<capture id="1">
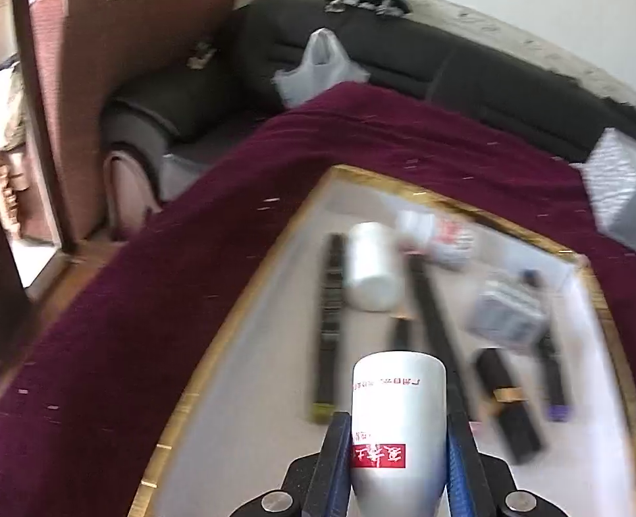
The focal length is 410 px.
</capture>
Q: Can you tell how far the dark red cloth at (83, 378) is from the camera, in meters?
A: From the lens, the dark red cloth at (83, 378) is about 0.171 m away.
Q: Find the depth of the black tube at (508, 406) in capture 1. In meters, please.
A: The z-distance from the camera to the black tube at (508, 406) in capture 1 is 0.190 m.
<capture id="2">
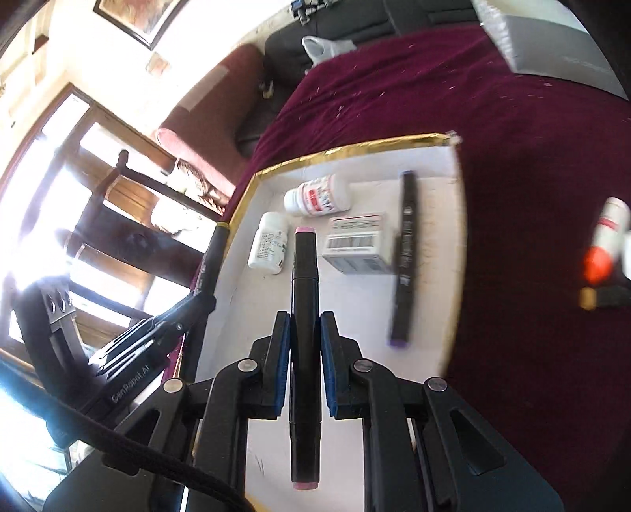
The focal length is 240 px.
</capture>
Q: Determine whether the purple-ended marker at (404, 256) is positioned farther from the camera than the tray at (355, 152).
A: No
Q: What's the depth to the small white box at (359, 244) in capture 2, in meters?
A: The small white box at (359, 244) in capture 2 appears at a camera distance of 0.160 m.
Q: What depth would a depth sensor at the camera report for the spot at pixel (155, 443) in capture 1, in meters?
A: The distance between the camera and the spot at pixel (155, 443) in capture 1 comes out to 0.156 m.
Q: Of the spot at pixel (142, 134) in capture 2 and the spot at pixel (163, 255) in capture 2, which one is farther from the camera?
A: Between the spot at pixel (163, 255) in capture 2 and the spot at pixel (142, 134) in capture 2, the greater distance from the camera belongs to the spot at pixel (142, 134) in capture 2.
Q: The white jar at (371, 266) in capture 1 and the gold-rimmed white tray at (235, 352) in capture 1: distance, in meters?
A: The distance separating the white jar at (371, 266) in capture 1 and the gold-rimmed white tray at (235, 352) in capture 1 is roughly 0.096 m.
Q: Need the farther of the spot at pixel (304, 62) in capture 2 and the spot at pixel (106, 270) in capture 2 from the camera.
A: Between the spot at pixel (304, 62) in capture 2 and the spot at pixel (106, 270) in capture 2, the more distant from the lens is the spot at pixel (106, 270) in capture 2.
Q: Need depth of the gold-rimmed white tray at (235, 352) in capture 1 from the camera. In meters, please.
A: Relative to the camera, the gold-rimmed white tray at (235, 352) in capture 1 sits at a depth of 0.179 m.
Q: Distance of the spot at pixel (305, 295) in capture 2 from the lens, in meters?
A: From the look of it, the spot at pixel (305, 295) in capture 2 is 0.124 m from the camera.
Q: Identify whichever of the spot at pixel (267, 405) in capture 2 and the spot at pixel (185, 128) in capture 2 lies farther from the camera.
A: Of the spot at pixel (267, 405) in capture 2 and the spot at pixel (185, 128) in capture 2, the more remote from the camera is the spot at pixel (185, 128) in capture 2.
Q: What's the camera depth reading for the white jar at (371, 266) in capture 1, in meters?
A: From where the picture was taken, the white jar at (371, 266) in capture 1 is about 0.234 m away.
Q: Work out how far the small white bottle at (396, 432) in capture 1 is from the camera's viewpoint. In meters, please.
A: The small white bottle at (396, 432) in capture 1 is at a depth of 0.091 m.
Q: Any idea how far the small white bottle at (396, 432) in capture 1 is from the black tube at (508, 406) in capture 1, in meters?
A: The Euclidean distance from the small white bottle at (396, 432) in capture 1 to the black tube at (508, 406) in capture 1 measures 0.134 m.
